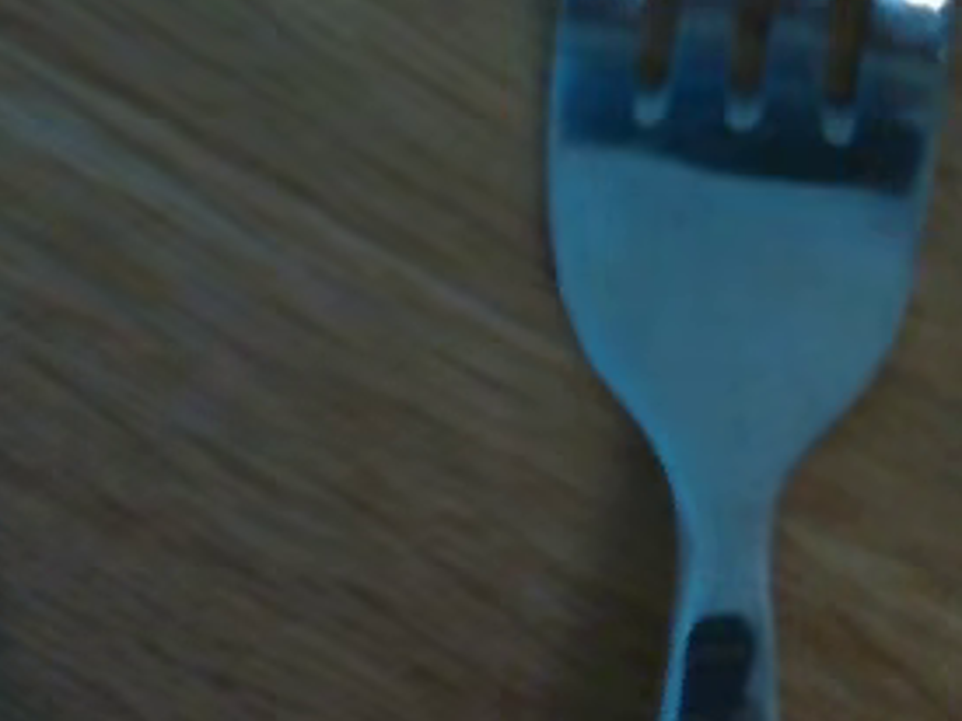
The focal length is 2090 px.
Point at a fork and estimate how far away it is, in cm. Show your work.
Location: (732, 218)
Edge pixels: (551, 184), (916, 227)
Apparent span = √((916 - 551)² + (227 - 184)²) = 368 px
Real span ≈ 2.6 cm
Depth = focal length · real span / apparent span = 2090 · 2.6 / 368 = 14.8 cm
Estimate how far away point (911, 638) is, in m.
0.148
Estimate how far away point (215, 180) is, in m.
0.153
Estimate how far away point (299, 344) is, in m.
0.152
